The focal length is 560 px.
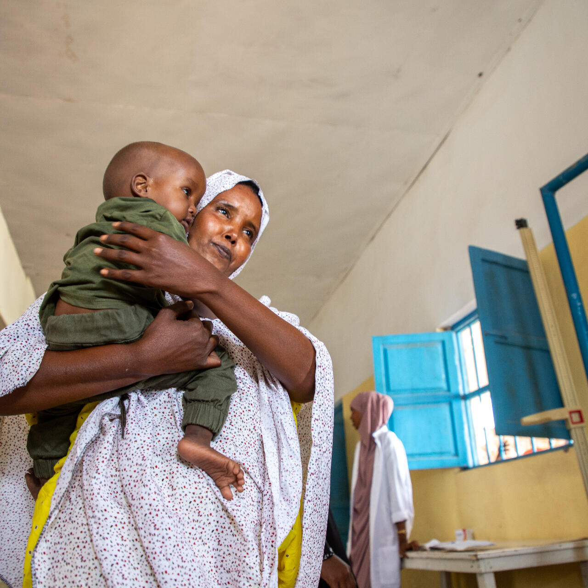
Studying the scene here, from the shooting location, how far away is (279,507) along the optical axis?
926 millimetres

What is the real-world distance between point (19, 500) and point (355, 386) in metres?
6.23

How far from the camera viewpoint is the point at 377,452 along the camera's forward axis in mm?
4590

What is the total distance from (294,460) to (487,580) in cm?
219

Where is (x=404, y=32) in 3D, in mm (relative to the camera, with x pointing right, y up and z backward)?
(844, 1998, -4250)

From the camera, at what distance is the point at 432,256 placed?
5254mm

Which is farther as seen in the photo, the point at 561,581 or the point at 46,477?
the point at 561,581

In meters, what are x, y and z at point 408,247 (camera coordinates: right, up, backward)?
(1.21, 0.49, -5.86)

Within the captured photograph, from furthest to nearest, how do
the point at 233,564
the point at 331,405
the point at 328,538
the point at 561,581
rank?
the point at 561,581, the point at 328,538, the point at 331,405, the point at 233,564

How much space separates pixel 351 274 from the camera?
7703 mm

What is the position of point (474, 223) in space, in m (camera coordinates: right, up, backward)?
(1.47, 0.57, -4.53)

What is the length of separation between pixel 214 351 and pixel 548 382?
9.01 feet

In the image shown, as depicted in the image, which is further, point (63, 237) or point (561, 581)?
point (63, 237)

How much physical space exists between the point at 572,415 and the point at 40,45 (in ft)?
14.3

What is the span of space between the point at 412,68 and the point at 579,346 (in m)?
2.83

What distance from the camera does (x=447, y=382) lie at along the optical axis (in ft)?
16.0

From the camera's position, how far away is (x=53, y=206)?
605 centimetres

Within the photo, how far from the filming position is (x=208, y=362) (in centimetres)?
101

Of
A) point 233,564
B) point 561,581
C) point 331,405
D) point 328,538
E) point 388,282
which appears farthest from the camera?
point 388,282

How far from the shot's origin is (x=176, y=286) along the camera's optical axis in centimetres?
94

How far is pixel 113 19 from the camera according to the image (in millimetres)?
4055

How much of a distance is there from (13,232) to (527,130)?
5.51 m

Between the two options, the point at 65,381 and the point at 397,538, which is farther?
the point at 397,538
